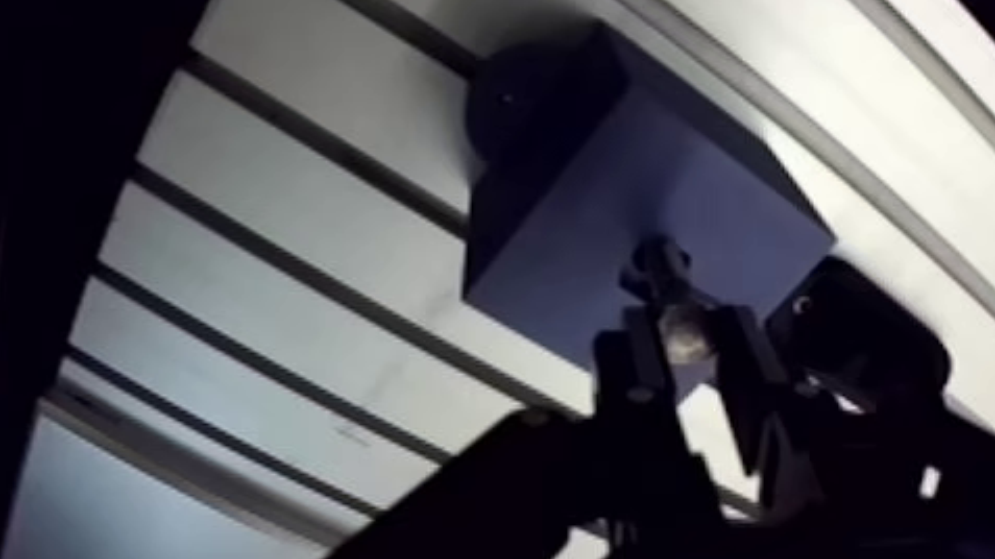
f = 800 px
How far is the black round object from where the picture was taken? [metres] ~0.25 m.
